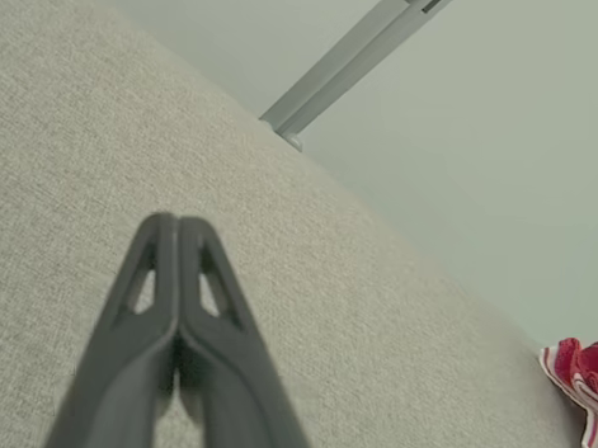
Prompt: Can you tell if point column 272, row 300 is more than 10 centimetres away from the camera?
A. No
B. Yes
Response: B

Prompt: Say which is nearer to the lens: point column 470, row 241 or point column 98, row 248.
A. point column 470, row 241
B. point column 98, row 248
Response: B

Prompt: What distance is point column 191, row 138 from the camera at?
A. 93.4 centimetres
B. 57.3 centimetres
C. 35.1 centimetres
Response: C

